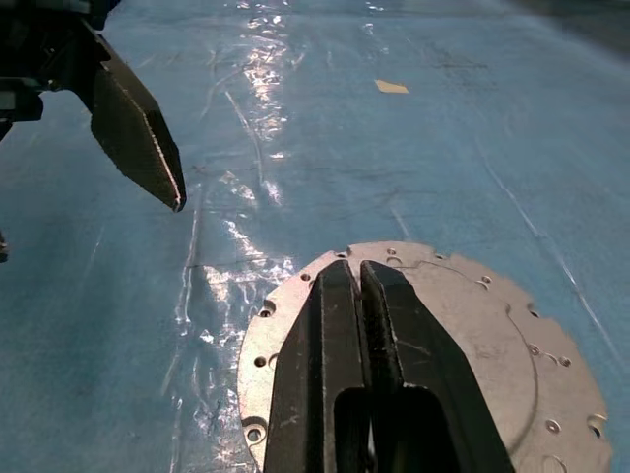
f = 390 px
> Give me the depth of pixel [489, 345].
11.1 cm
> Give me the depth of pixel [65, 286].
16.2 cm
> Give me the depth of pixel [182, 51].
35.7 cm
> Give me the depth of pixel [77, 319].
15.1 cm
